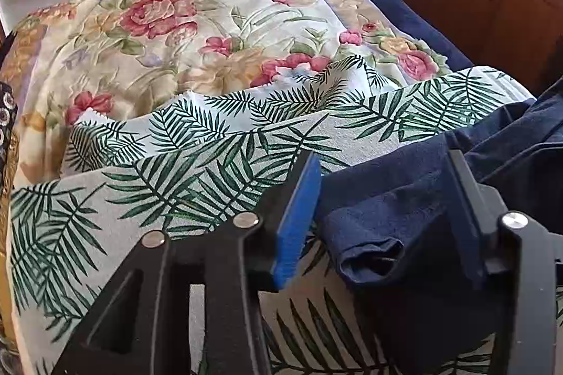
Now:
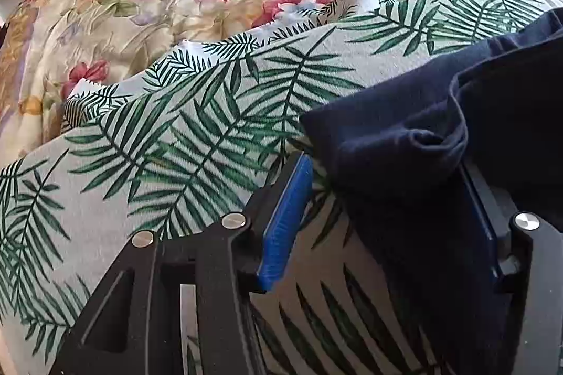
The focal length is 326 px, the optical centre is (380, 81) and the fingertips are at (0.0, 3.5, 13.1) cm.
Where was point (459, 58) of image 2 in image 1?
[421, 148]
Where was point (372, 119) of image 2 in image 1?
[352, 193]
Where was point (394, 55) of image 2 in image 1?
[372, 141]
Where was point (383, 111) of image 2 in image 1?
[360, 188]
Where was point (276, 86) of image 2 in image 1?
[281, 157]
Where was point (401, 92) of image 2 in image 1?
[374, 172]
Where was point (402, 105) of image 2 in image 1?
[374, 183]
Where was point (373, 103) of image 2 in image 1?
[353, 179]
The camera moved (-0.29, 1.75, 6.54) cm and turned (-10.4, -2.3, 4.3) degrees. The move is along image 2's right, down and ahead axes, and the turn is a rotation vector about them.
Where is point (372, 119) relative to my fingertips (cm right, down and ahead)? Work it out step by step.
Match in image 1: (352, 193)
Lens distortion: too large to triangulate
Estimated depth ≈ 15.2 cm
Right of the camera = (x − centre x) × depth / focal length = (372 − 380) × 15.2 / 326 = -0.4 cm
Down from the camera = (y − centre y) × depth / focal length = (119 − 81) × 15.2 / 326 = 1.8 cm
From the fingertips = (right, down, depth) − fingertips = (-0.4, 1.8, 15.2) − (0.0, 3.5, 13.1) = (-0.4, -1.7, 2.1) cm
Between the fingers? no
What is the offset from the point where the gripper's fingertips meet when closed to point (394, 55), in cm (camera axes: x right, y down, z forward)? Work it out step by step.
Match in image 1: (372, 141)
Lens distortion: small
With the camera's turn undone = (372, 141) rotated by (10.4, 2.3, -4.3) degrees = (387, 81)
Parallax in y = 81 − 55 = 26 px
Pixels from centre = 81 − 81 = 0 px
Depth = (focal length × move down − pixels from centre × move ahead) / parallax = (326 × 1.75 − 0 × 6.54) / 26 = (570.5 − 0) / 26 = 570.5 / 26 = 21.9 cm
Right of the camera = (x − centre x) × depth / focal length = (394 − 380) × 21.9 / 326 = 0.9 cm
Down from the camera = (y − centre y) × depth / focal length = (55 − 81) × 21.9 / 326 = -1.7 cm
From the fingertips = (right, down, depth) − fingertips = (0.9, -1.7, 21.9) − (0.0, 3.5, 13.1) = (0.9, -5.2, 8.8) cm
Between the fingers? no
